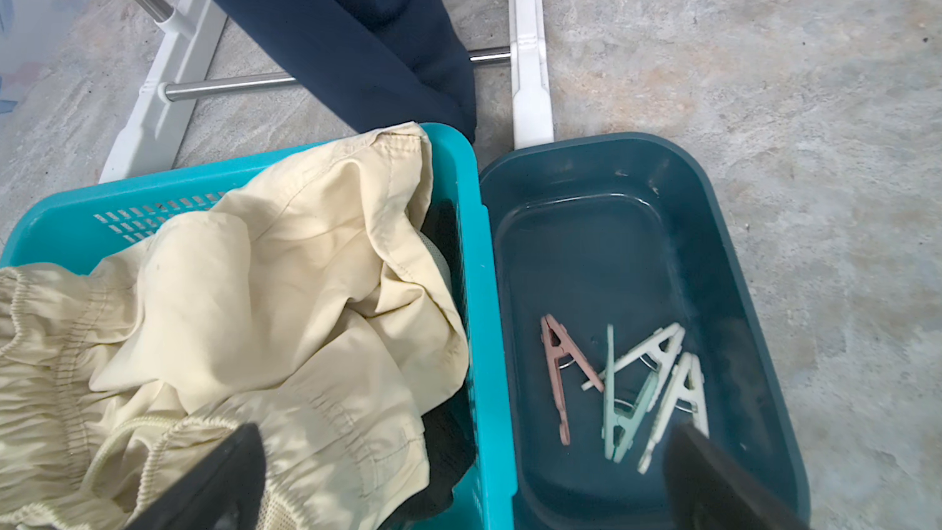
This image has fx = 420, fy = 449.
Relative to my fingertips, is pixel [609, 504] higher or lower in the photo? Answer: lower
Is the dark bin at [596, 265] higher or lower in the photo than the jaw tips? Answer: higher
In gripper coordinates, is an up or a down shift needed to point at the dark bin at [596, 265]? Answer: down
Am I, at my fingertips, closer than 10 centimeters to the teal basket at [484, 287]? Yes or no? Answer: no
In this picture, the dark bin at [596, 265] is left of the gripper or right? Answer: right
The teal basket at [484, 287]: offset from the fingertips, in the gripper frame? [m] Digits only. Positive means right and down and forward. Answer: (0.004, 0.055, 0.131)
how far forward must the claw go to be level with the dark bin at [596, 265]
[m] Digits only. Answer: 0.216
